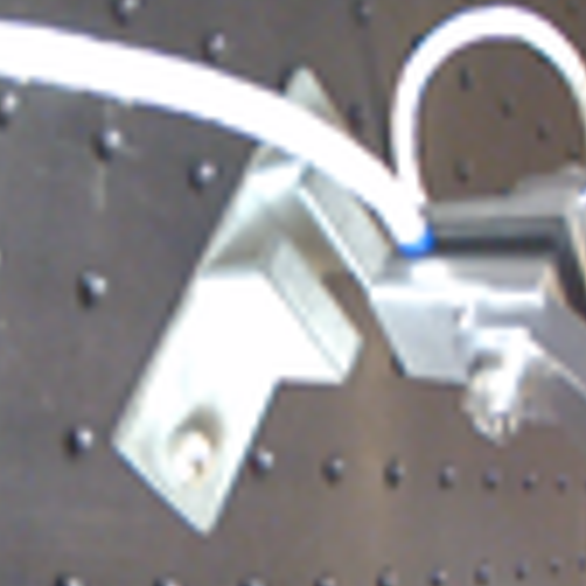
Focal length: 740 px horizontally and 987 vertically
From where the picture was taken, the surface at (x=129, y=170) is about 6.2 inches away.
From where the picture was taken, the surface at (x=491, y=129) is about 9.5 inches away.
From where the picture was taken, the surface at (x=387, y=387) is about 8.1 inches away.
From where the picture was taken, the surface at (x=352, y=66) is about 7.9 inches away.
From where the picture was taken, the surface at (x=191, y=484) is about 6.4 inches away.
